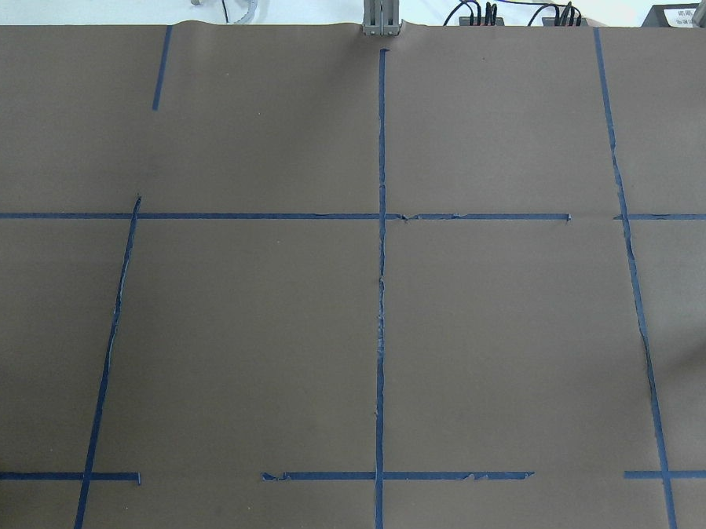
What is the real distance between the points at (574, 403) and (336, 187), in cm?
50.3
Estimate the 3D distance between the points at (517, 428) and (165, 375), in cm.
51.4
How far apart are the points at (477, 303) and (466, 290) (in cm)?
2.7
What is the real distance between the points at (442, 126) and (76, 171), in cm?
62.7
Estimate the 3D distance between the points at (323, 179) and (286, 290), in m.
0.205
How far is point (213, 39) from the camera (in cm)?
102.5
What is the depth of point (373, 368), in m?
0.808
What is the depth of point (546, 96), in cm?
98.5
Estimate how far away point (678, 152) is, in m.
0.942
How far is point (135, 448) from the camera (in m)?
0.764
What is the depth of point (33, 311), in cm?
82.9
